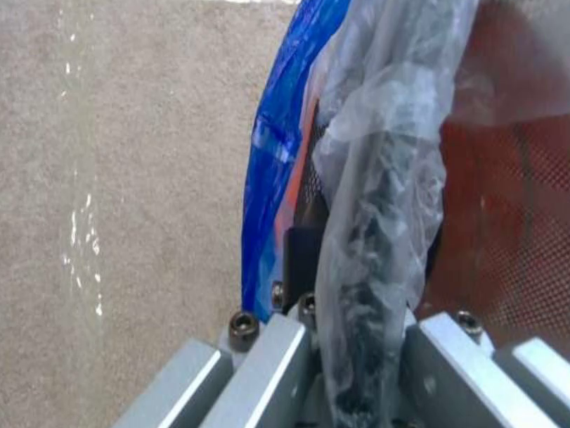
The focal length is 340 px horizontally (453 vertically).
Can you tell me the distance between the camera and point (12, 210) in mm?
407

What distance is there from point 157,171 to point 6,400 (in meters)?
0.242

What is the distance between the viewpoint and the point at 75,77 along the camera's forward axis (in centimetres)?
46.1

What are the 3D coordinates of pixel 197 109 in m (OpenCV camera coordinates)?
(-0.122, -0.111, 0.490)

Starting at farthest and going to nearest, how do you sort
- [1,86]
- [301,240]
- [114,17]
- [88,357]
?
[114,17], [1,86], [88,357], [301,240]

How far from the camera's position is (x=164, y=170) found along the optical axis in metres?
0.458

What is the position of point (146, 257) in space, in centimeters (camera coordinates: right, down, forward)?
(-17.0, 4.0, 42.7)

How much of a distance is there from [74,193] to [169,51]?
0.196 metres

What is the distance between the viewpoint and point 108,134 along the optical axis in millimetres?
453

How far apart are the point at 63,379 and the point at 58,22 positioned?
13.73 inches

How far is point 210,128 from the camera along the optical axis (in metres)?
0.487

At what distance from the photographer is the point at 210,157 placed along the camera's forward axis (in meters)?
0.477

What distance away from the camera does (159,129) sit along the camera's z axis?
0.470 m

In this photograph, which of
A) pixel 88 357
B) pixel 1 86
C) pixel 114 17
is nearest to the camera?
pixel 88 357

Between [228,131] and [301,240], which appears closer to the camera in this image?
[301,240]

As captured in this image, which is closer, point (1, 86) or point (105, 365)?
point (105, 365)

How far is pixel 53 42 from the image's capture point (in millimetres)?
465

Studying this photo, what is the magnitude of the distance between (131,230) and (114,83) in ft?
0.519

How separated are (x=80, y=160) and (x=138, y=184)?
0.240ft

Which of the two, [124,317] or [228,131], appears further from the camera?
[228,131]

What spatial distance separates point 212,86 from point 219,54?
0.044m

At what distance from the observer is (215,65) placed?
0.513 metres

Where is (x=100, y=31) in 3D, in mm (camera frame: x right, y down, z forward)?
(-255, -190, 484)
